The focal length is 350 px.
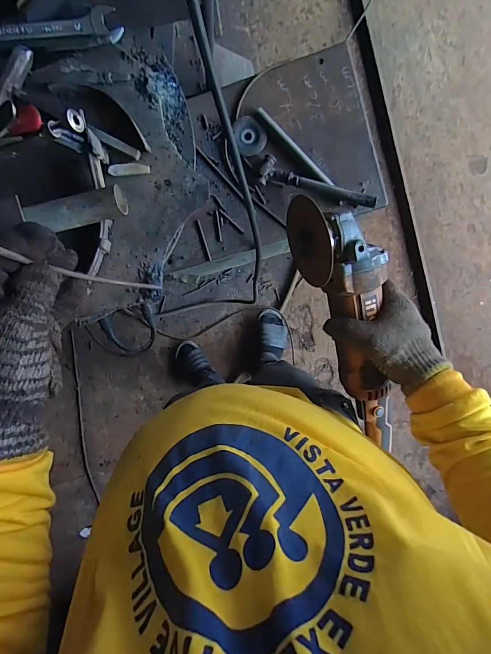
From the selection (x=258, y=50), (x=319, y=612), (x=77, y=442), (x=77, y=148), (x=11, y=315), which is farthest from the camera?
(x=77, y=442)

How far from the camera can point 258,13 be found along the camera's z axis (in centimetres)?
114.9

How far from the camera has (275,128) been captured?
0.69 metres

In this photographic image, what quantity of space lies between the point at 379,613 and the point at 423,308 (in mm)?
1226

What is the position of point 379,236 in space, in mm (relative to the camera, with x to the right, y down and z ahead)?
(472, -317, 1232)

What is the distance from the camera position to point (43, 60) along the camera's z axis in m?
0.41

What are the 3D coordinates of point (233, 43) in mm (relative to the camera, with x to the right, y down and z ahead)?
(-40, -934, 1153)

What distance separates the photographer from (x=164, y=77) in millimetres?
419

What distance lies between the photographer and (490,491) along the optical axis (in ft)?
1.05

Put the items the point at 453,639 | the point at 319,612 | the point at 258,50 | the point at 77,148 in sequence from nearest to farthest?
the point at 453,639 → the point at 319,612 → the point at 77,148 → the point at 258,50

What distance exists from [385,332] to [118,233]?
326 millimetres

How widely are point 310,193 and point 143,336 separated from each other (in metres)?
0.83

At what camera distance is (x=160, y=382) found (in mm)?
1296

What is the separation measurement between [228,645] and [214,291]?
3.719ft

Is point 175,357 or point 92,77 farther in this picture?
point 175,357

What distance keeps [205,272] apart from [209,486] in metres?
1.06

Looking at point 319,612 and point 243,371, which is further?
point 243,371

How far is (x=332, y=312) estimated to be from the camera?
0.44m

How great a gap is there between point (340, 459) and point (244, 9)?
1443 mm

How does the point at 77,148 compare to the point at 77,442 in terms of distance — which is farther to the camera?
the point at 77,442

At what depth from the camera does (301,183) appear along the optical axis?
26.52 inches

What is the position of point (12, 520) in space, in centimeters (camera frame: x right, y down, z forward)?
(-16.6, 13.8, 25.0)

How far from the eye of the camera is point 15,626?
24.7cm
